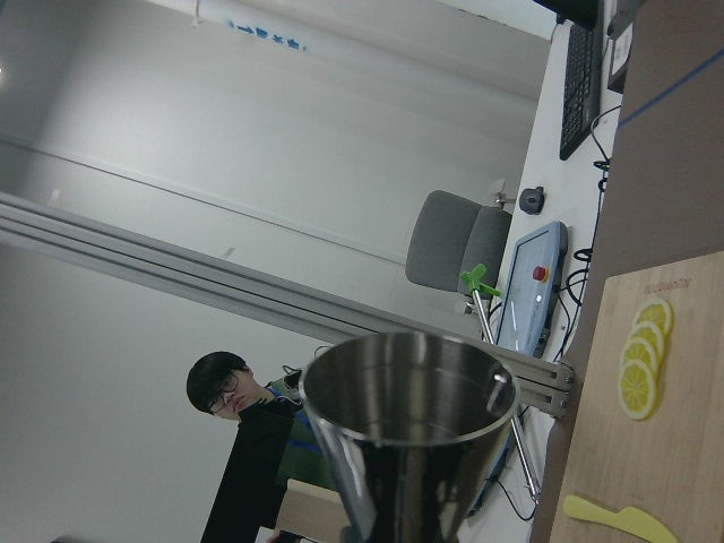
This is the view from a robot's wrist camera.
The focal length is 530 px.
Q: Is the spot at pixel (550, 82) less than 2 m away from where the picture was taken? (Y/N)
A: Y
Q: What distance is the spot at pixel (79, 482) from the camera at? Give it in meters. Just the number.
A: 2.50
Q: How much farther than the spot at pixel (669, 82) is the spot at pixel (321, 164) from the camera? Give it in meters. Just the number.
A: 2.11
Q: Find which of the spot at pixel (275, 132) and the spot at pixel (651, 25) lies farther from the camera.
A: spot at pixel (275, 132)
Q: Range to the spot at pixel (631, 442)? Give it in meters. Just the number.
A: 0.52
Q: How far from the spot at pixel (550, 82) is the spot at pixel (79, 482)? Give it in meters. Just the number.
A: 2.63
Q: How much is the distance from the spot at pixel (669, 82) to the spot at pixel (651, 25)? Give it in meters. Just the number.
A: 0.15
